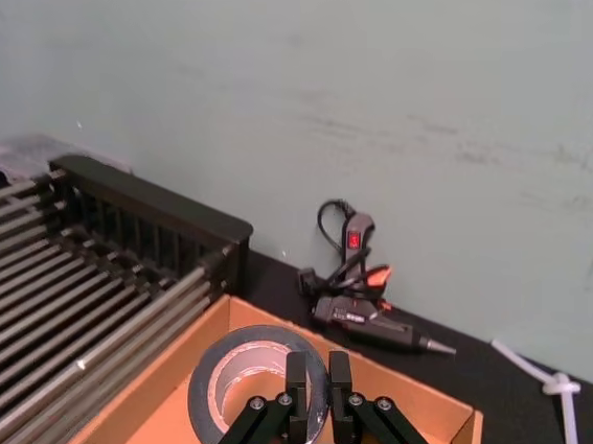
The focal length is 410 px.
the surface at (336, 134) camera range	0.36 m
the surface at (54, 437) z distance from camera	0.21 m
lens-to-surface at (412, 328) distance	0.34 m
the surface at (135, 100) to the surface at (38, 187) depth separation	0.08 m
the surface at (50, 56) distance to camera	0.48 m
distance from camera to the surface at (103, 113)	0.48 m
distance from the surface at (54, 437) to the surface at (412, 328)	0.26 m
